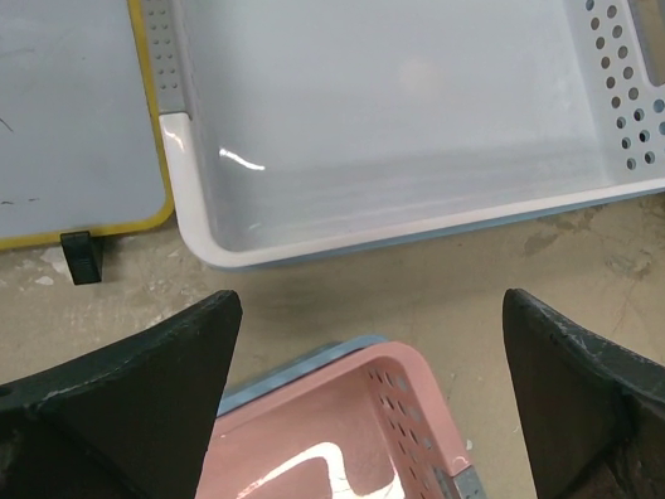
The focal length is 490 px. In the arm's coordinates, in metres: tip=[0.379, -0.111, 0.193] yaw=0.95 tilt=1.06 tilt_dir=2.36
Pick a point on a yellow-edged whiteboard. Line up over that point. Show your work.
Yellow-edged whiteboard: at (51, 38)
Spot straight below the gripper: (303, 309)
Offset right in the image ≈ -0.157 m
Offset up in the image ≈ 0.156 m
Image right, in the arm's axes = (cos(yaw), sin(yaw)) = (cos(0.95), sin(0.95)) = (0.582, 0.813)
Image up, in the arm's axes = (-sin(yaw), cos(yaw)) = (-0.813, 0.582)
Move = offset right * image right + offset up * image up = -0.157 * (0.582, 0.813) + 0.156 * (-0.813, 0.582) = (-0.218, -0.037) m
Goal = tip + move = (0.379, -0.111) + (-0.218, -0.037) = (0.161, -0.148) m
Distance to move = sqrt((-0.218)^2 + (-0.037)^2) = 0.221 m
Lined up already (within 0.02 m)? 0.221 >= 0.02, so no
